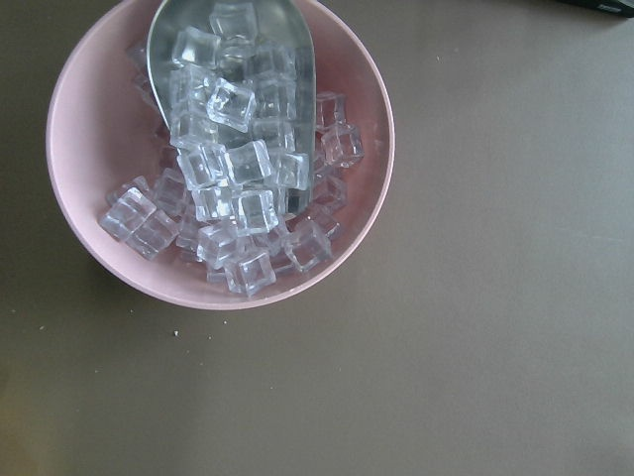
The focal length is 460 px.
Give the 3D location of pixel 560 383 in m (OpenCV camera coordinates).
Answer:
(0.197, 0.119, 0.372)

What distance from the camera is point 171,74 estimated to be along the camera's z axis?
27.4 cm

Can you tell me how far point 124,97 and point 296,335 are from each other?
211 mm

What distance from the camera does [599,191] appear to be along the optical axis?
38.5cm

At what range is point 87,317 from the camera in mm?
345

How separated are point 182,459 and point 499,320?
26.9 centimetres

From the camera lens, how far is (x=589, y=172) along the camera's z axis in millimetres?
386

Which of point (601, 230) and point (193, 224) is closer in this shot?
point (193, 224)

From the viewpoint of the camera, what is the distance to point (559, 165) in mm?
384

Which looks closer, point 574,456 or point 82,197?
point 82,197

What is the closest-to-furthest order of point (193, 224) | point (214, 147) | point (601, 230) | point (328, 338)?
1. point (214, 147)
2. point (193, 224)
3. point (328, 338)
4. point (601, 230)

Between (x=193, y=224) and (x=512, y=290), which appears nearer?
(x=193, y=224)

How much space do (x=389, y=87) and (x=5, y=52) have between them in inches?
11.90

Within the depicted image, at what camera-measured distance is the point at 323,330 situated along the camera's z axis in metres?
0.36

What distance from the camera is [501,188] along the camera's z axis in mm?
378

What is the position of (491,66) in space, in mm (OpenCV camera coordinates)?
(146, -142, 384)

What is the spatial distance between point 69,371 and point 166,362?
7.1cm

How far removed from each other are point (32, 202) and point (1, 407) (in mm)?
152

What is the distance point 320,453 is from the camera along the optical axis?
0.35 m

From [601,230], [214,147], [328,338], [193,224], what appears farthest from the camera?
[601,230]

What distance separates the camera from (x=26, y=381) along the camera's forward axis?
0.34m

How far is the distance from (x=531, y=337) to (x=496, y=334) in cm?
2.9

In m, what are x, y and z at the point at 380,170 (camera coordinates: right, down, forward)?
(0.038, -0.041, 0.280)
